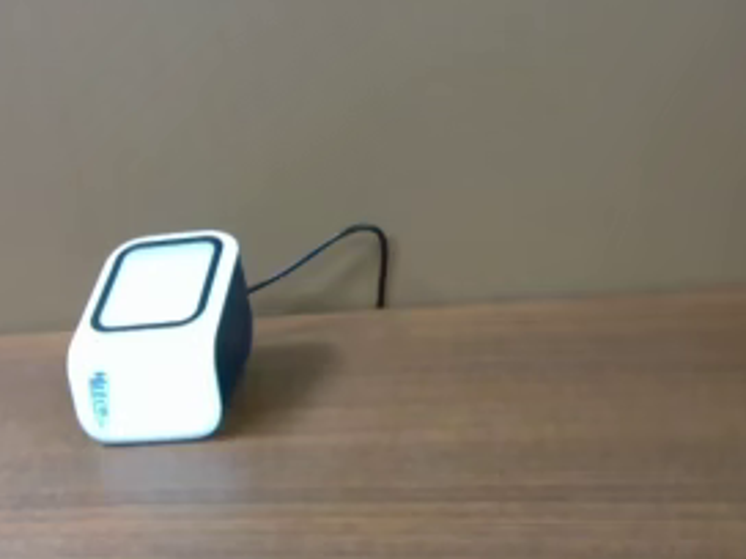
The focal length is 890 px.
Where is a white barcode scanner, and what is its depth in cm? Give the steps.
Pixel: (165, 332)
Edge pixels: (72, 337), (250, 337)
Size in the image = 250 - 72 = 178 px
Real size ≈ 10.3 cm
Depth = focal length * real size / size in the image = 890 * 10.3 / 178 = 51.5 cm
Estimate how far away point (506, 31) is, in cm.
55.5
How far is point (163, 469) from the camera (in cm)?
49.0
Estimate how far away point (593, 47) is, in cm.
55.2
